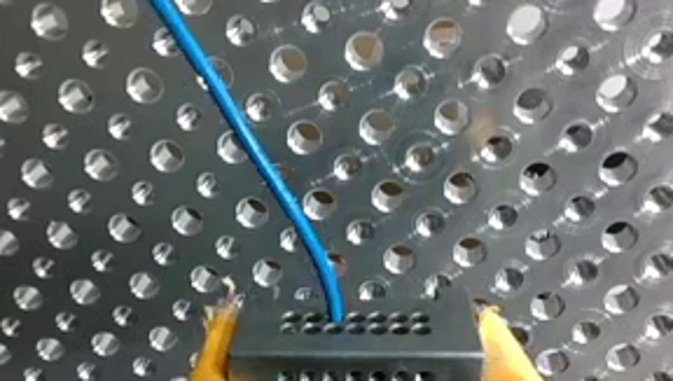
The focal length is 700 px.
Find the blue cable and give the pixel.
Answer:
(237,120)

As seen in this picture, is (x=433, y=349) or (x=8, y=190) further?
(x=8, y=190)

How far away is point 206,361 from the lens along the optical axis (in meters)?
0.12

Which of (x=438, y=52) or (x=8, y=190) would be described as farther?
(x=8, y=190)

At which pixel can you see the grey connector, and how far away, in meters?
(361,358), 0.111 meters

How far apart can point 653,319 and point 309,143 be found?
0.363ft

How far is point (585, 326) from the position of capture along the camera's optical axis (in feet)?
0.67

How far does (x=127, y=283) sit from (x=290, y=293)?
0.05 m

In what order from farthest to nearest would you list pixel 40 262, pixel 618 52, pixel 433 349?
1. pixel 40 262
2. pixel 618 52
3. pixel 433 349

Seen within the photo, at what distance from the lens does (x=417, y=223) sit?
19.8cm

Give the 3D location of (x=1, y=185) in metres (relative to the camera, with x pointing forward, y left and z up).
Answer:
(0.210, 0.099, 0.001)

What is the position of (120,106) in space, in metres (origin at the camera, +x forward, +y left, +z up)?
(0.195, 0.059, 0.023)

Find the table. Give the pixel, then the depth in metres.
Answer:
[606, 174], 0.186 metres

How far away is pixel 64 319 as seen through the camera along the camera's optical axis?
22.9 centimetres

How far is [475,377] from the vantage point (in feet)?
0.37

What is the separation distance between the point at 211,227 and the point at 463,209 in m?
0.07

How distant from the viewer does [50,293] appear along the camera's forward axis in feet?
0.73

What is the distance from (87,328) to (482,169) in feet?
0.45

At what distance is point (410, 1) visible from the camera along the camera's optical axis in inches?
6.88

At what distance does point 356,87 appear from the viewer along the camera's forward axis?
0.607ft
